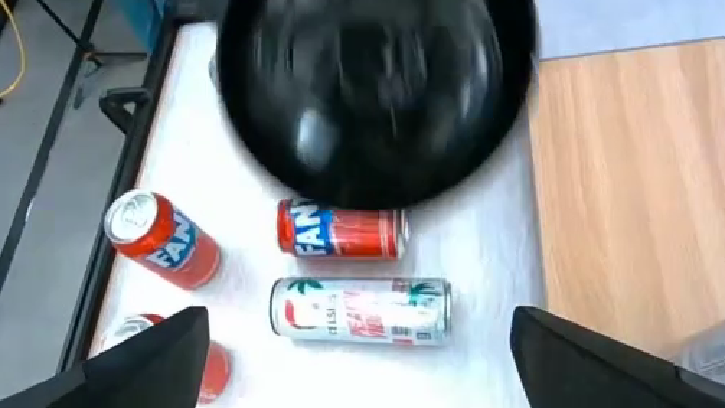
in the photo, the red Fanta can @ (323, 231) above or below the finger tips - above
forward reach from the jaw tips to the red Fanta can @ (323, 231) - 31.2 cm
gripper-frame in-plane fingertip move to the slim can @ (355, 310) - right: 2.5 cm, then down: 13.3 cm
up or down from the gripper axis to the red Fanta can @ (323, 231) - down
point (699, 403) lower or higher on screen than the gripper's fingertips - lower
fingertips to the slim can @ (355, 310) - 29.1 cm
